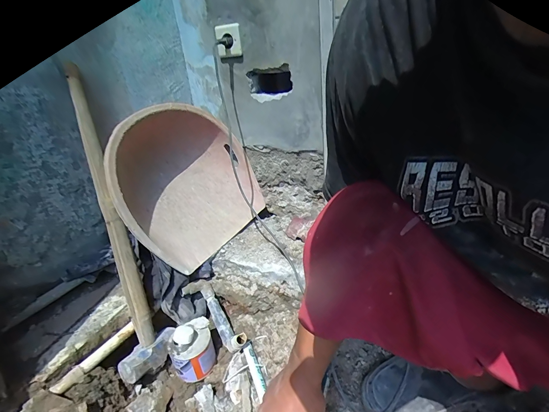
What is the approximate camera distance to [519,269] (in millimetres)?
219

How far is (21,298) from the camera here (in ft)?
2.375

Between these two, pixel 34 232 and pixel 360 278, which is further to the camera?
pixel 34 232

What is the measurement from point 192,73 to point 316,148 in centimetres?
41.9

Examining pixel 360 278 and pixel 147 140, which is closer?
pixel 360 278

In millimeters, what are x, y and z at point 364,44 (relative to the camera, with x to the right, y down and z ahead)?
(71, -128, 233)

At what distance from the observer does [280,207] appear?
1.022 m

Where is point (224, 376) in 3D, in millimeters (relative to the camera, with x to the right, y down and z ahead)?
(-118, 402, 696)

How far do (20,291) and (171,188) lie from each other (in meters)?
0.442

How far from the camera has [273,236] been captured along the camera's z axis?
93.1 centimetres

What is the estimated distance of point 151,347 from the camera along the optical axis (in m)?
0.713

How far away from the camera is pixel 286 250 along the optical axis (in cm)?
85.0

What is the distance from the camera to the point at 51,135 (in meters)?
0.772

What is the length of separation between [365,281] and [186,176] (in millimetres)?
818

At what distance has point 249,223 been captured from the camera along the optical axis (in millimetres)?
971

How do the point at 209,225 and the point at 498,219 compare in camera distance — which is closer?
the point at 498,219

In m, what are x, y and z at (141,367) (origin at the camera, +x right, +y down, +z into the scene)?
(-0.305, 0.369, 0.677)

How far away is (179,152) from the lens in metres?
0.980

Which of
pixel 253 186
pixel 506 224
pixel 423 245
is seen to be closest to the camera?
pixel 506 224

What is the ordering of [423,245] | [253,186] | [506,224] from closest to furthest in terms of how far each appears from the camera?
1. [506,224]
2. [423,245]
3. [253,186]

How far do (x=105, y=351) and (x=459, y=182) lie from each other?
805mm

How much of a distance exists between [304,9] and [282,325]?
2.449 feet

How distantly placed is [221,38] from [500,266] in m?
0.765
